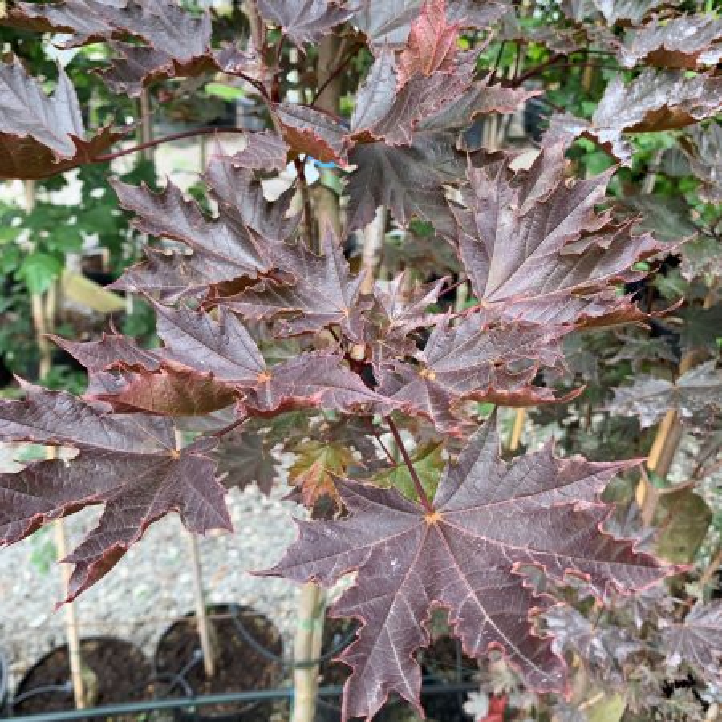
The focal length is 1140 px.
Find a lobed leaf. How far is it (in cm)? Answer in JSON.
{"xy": [546, 244], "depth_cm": 48.0}
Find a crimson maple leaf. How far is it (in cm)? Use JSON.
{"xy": [217, 371], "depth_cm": 45.1}
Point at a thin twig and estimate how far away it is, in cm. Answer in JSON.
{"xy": [162, 140], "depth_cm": 52.0}
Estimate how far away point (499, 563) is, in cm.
43.9
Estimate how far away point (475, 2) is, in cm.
51.8
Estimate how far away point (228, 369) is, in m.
0.452
